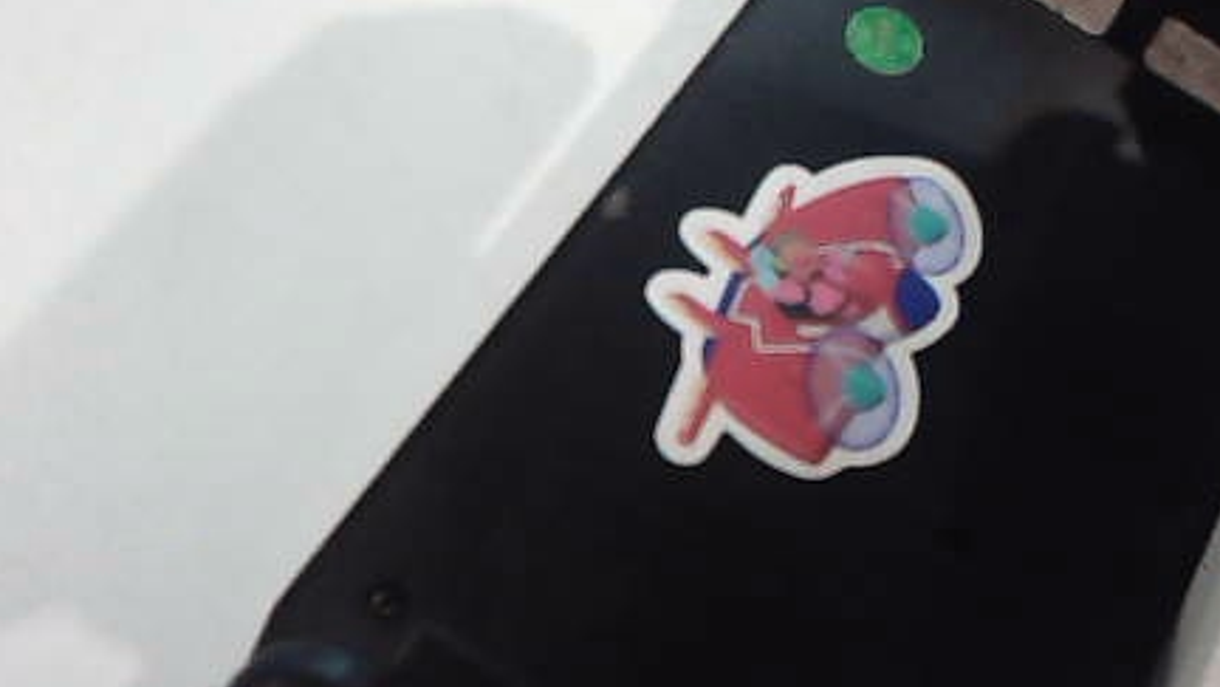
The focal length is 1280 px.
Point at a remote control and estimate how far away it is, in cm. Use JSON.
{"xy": [758, 595], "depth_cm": 13.2}
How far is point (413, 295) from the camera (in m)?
0.165
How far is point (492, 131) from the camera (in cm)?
17.6
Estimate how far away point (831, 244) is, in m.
0.150
